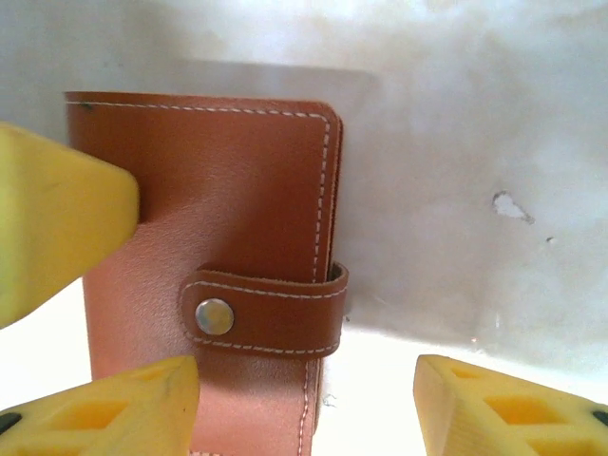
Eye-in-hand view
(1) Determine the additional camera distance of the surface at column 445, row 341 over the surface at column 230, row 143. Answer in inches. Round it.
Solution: 1 in
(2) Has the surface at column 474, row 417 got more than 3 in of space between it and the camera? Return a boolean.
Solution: false
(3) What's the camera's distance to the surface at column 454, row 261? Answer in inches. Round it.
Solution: 4 in
